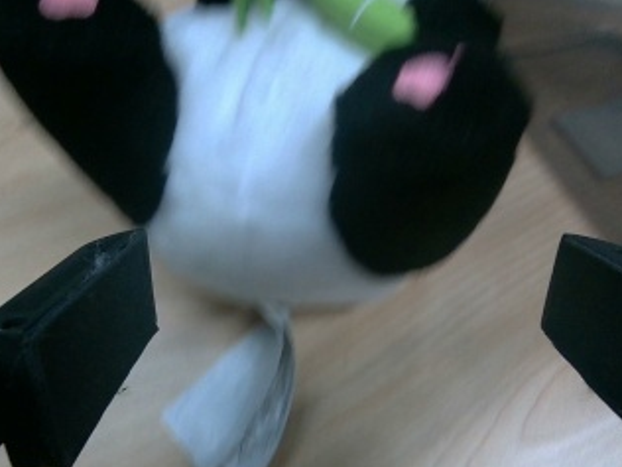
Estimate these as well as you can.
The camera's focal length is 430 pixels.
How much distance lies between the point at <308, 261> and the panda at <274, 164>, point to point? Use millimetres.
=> Roughly 34 mm.
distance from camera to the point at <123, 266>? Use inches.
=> Close to 3 in.
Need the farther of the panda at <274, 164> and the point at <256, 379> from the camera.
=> the point at <256, 379>
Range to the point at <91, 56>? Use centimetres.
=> Estimated at 12 cm.
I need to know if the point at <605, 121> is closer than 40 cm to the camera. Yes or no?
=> Yes.
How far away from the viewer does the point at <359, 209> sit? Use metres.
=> Around 0.12 m.
